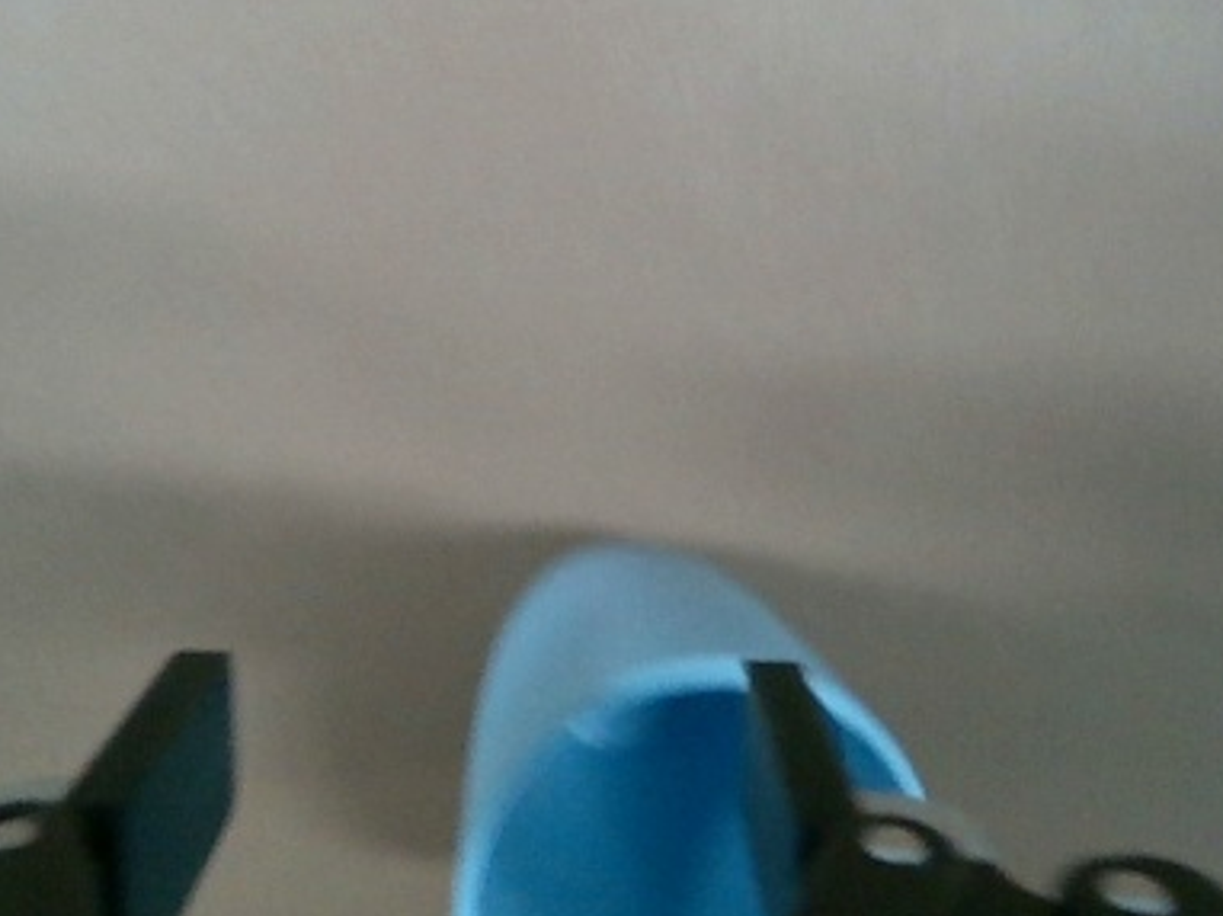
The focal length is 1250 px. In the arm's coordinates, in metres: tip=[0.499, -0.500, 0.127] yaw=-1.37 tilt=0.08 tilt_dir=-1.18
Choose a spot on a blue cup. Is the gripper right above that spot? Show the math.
Blue cup: pixel (606, 891)
Where the gripper would land: (476, 521)
Offset right in the picture: about 0.023 m
Offset up in the picture: about -0.059 m
Picture right, in the arm's axes = (cos(yaw), sin(yaw)) = (cos(-1.37), sin(-1.37)) = (0.199, -0.980)
Picture up, in the arm's axes = (-sin(yaw), cos(yaw)) = (0.980, 0.199)
Move = offset right * picture right + offset up * picture up = 0.023 * (0.199, -0.980) + (-0.059) * (0.980, 0.199) = (-0.053, -0.034) m
New position = tip + move = (0.499, -0.500) + (-0.053, -0.034) = (0.446, -0.534) m
Distance to move = sqrt((-0.053)^2 + (-0.034)^2) = 0.063 m
Lined up (within 0.02 m)? 0.063 >= 0.02, so no
